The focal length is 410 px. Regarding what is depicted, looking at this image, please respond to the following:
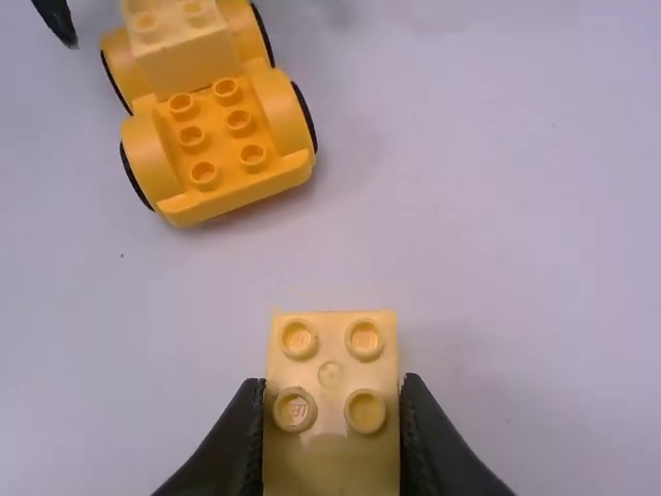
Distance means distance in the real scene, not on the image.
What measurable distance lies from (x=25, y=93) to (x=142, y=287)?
12.0 cm

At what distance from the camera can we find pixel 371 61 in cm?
17.3

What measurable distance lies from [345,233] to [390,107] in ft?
0.194

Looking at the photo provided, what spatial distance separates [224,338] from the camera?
0.411 ft

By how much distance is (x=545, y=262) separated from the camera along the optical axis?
5.08 inches

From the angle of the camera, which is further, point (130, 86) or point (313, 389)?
point (130, 86)

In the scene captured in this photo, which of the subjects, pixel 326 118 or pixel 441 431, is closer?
pixel 441 431

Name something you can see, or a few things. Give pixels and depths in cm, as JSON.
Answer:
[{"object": "block", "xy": [331, 424], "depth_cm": 8.8}]

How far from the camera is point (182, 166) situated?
12.9 cm

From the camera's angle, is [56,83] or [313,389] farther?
[56,83]

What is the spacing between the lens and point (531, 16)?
180 mm

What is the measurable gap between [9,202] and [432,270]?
6.29 inches

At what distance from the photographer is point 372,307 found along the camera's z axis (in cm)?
12.6

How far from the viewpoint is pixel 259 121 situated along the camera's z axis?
135 millimetres

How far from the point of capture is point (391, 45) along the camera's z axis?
17.7cm

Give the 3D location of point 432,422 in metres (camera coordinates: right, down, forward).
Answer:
(0.018, 0.031, 0.073)

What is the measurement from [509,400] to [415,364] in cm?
2.7

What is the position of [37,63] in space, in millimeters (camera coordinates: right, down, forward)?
(-138, -88, 188)
